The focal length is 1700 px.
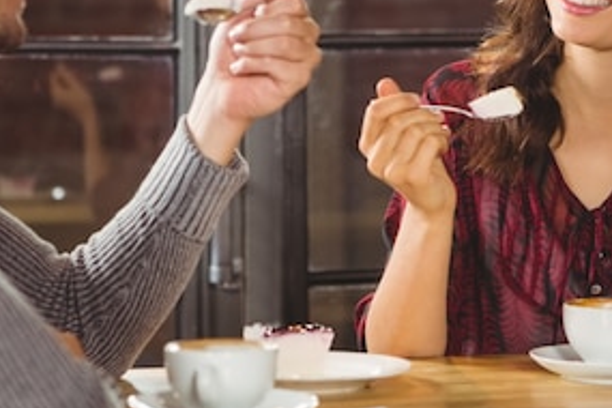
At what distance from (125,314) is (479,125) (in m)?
0.64

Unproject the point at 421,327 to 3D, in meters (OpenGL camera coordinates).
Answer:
(0.14, -0.15, -2.08)

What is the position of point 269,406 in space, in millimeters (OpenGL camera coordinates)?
(-32, -179, -1508)

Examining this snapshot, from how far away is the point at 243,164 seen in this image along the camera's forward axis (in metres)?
1.96

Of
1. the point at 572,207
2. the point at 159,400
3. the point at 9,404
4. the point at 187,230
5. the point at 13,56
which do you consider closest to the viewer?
the point at 9,404

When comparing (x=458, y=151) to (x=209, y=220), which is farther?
(x=458, y=151)

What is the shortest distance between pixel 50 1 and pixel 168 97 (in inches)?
10.0

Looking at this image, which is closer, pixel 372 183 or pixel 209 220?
pixel 209 220

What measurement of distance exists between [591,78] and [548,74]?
0.21ft

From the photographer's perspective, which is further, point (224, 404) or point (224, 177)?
point (224, 177)

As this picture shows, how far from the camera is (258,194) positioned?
2.84 m

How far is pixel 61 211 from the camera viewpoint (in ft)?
9.42

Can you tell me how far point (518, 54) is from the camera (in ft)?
7.74

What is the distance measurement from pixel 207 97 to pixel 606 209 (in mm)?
595

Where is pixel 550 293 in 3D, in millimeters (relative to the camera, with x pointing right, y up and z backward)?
(319, -116, -2220)

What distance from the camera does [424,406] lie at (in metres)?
1.63

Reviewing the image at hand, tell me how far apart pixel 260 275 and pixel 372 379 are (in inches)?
46.0

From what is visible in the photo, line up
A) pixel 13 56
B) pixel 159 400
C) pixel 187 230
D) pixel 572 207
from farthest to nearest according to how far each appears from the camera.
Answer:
pixel 13 56
pixel 572 207
pixel 187 230
pixel 159 400

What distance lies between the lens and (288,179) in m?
2.85

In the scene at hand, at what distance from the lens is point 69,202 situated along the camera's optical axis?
2871 mm

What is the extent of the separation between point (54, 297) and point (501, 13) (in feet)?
2.92

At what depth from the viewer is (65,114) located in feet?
9.34

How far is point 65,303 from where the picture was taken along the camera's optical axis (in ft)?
6.26
